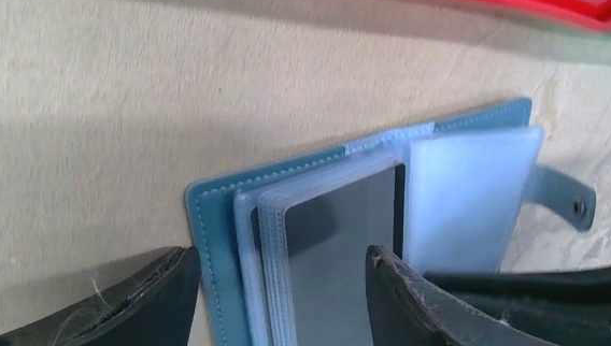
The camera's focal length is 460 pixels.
Depth estimate for the spot at pixel (142, 86), please. Measure in centimeters.

12.8 cm.

What's the z-distance of the spot at pixel (569, 263) from the camera (centimeters)?

30.2 cm.

The spot at pixel (226, 265) — depth (centimeters)?

15.8 cm.

Of the two, the spot at pixel (569, 125) and the spot at pixel (18, 271), which is closest to the camera?

The spot at pixel (18, 271).

